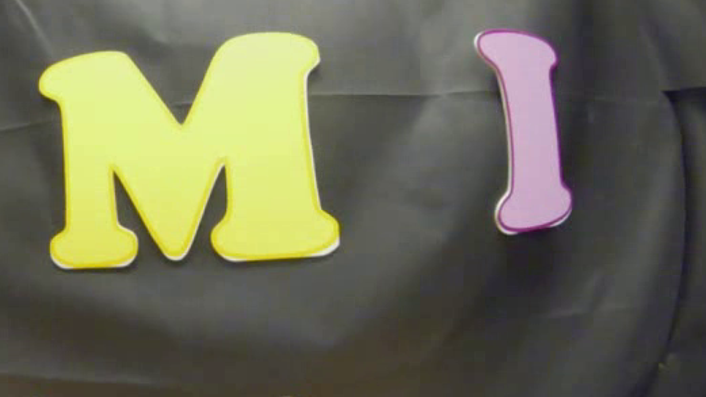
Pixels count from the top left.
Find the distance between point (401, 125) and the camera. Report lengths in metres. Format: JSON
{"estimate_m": 0.578}
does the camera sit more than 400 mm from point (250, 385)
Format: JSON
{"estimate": true}
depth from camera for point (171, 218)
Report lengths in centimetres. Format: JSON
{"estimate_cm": 50.3}
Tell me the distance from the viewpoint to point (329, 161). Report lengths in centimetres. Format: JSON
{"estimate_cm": 55.3}
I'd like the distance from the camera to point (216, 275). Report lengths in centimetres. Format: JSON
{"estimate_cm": 52.0}
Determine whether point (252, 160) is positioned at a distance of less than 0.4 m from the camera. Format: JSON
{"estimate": false}
